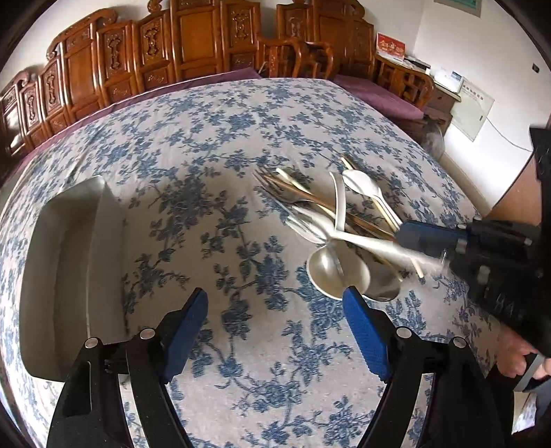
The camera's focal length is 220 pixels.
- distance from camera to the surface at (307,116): 37.2 cm
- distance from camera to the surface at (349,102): 46.0 cm
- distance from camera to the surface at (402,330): 7.0 cm
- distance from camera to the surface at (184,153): 28.1 cm
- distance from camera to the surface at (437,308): 16.5 cm
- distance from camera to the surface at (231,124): 33.4 cm
